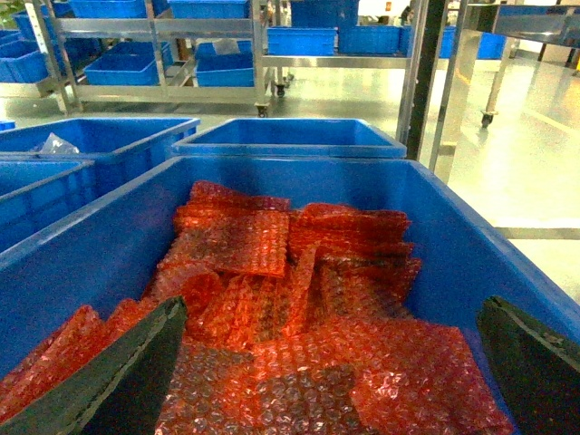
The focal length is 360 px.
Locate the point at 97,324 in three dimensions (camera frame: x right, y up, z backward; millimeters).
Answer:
(-148, -75, -274)

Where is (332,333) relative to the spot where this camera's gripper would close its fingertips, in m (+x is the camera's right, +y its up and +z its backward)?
(0.019, -0.057, -0.170)

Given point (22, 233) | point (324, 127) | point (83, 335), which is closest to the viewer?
point (83, 335)

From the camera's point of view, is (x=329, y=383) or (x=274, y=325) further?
(x=274, y=325)

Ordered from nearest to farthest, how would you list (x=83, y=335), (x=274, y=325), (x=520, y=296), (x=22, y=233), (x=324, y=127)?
1. (x=520, y=296)
2. (x=83, y=335)
3. (x=274, y=325)
4. (x=22, y=233)
5. (x=324, y=127)

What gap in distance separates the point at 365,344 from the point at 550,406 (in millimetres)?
185

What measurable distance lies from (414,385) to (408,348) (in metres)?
0.03

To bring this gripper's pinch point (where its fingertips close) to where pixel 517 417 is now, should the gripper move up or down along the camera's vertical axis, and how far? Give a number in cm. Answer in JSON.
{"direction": "down", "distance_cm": 2.3}

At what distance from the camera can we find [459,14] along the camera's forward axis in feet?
2.20

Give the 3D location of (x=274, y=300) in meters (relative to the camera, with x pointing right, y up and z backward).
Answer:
(-0.019, -0.071, -0.343)

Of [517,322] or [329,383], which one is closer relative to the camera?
[517,322]

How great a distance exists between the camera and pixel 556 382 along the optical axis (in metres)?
0.07

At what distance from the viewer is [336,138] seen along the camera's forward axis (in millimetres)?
958

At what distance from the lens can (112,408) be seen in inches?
2.65

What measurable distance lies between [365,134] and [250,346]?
647 millimetres

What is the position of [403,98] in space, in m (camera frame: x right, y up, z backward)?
(0.234, 0.273, -0.776)

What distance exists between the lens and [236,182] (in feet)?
1.75

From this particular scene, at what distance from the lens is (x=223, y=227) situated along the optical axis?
443mm

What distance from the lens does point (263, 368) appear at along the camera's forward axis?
0.25m

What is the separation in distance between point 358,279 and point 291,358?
17.8 centimetres

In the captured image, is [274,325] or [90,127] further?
[90,127]

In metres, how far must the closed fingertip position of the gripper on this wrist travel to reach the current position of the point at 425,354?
0.18

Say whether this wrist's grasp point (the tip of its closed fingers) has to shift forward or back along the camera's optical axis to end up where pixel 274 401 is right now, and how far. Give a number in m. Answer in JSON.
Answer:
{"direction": "forward", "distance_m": 0.121}

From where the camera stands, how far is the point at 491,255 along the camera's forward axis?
0.26 meters

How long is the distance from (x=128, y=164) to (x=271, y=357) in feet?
1.53

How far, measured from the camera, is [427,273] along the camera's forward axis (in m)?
0.39

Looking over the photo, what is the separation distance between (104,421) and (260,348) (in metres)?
0.21
